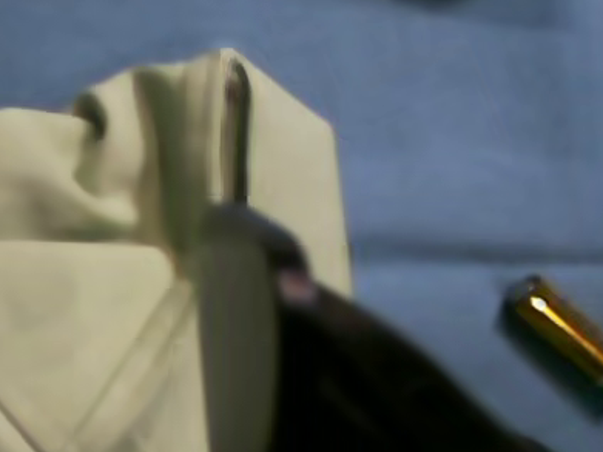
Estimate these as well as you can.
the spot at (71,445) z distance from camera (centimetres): 19
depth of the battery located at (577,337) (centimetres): 29
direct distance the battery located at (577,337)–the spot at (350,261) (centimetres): 8
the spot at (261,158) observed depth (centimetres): 25
